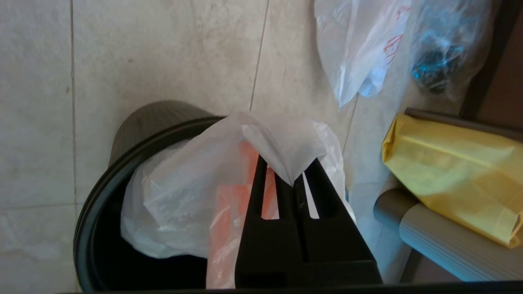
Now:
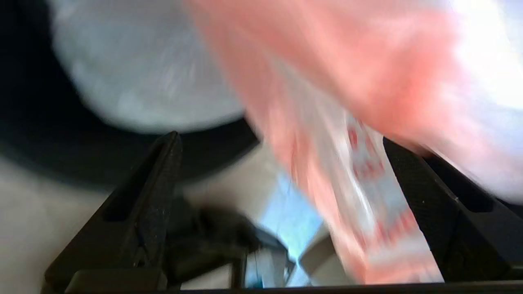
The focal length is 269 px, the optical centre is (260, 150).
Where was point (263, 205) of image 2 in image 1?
out of view
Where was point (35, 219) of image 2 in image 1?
out of view
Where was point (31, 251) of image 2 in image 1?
out of view
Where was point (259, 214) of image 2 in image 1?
out of view
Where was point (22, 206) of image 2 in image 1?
out of view
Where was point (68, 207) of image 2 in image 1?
out of view
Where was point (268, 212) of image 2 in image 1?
out of view
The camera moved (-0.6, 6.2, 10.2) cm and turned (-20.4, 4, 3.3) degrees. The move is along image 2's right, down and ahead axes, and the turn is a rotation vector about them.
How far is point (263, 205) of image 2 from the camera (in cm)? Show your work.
In image 1: out of view, so can't triangulate
Depth by eye ≈ 89.7 cm
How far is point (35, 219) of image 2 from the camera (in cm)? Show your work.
In image 1: out of view, so can't triangulate
Depth by eye ≈ 48.9 cm
